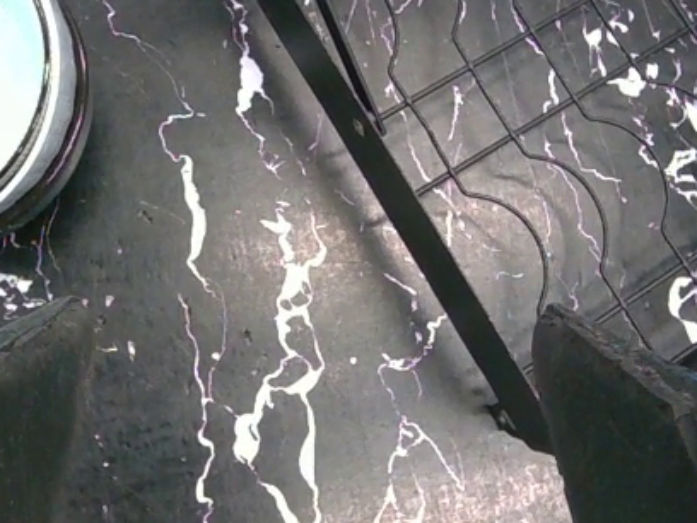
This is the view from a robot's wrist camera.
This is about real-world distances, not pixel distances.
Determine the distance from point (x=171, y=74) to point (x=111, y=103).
3.1 centimetres
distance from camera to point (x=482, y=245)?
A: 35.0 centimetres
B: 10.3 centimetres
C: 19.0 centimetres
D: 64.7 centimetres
A
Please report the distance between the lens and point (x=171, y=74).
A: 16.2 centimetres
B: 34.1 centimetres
B
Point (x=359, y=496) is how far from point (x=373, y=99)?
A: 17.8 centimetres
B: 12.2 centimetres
A
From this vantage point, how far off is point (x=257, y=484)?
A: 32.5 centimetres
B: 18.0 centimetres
A
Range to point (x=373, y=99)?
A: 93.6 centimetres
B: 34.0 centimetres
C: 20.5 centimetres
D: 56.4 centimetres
B
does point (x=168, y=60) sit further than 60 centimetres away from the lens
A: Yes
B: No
B
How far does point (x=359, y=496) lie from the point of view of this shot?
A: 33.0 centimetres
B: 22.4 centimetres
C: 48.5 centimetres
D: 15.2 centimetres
A
